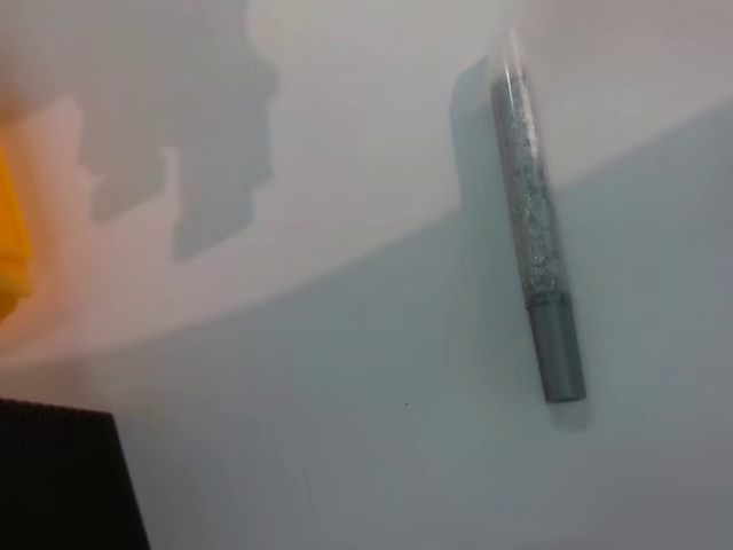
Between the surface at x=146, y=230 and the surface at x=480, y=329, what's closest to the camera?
The surface at x=480, y=329
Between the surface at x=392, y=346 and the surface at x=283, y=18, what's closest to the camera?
The surface at x=392, y=346
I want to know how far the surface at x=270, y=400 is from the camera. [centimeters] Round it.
24 cm
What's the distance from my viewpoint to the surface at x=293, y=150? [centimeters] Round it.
27 cm
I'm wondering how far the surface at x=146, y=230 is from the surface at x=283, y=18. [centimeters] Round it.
10 cm
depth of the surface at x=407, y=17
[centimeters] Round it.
27 cm
